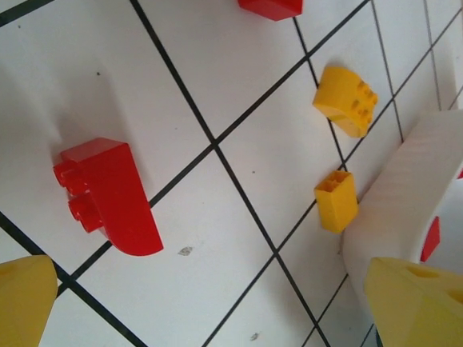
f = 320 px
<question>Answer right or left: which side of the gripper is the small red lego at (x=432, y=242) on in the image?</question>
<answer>right</answer>
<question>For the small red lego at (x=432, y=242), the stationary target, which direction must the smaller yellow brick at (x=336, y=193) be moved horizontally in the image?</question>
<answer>right</answer>
